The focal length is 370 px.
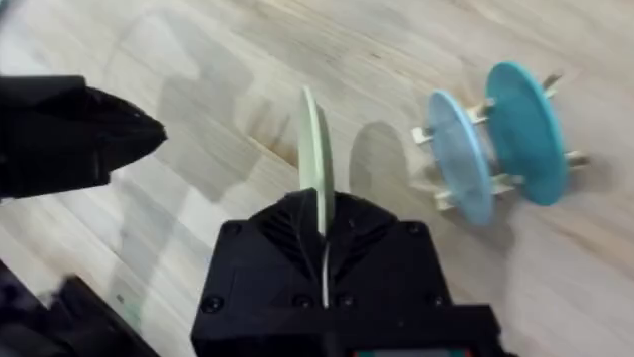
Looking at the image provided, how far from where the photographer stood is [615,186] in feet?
1.04

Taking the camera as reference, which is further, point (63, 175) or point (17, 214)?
point (17, 214)

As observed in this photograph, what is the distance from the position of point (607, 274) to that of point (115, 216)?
543mm

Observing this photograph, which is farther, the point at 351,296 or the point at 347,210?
the point at 347,210

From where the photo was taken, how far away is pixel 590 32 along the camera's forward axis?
32.4cm

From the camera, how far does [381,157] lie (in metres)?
0.38

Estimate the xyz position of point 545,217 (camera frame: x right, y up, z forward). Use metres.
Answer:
(0.209, -0.036, 0.334)

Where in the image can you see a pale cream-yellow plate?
(315, 149)

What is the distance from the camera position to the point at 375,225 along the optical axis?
15.7 cm

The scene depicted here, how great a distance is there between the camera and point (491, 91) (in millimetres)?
306

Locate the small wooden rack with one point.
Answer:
(448, 189)

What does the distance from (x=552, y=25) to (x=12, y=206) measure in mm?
712

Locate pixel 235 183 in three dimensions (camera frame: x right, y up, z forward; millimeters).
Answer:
(-95, -6, 429)

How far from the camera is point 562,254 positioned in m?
0.33

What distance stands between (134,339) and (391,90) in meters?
0.43

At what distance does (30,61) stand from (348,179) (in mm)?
500

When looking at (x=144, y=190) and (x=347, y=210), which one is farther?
(x=144, y=190)

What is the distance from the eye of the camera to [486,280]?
34.9 centimetres

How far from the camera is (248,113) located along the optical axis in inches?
16.77
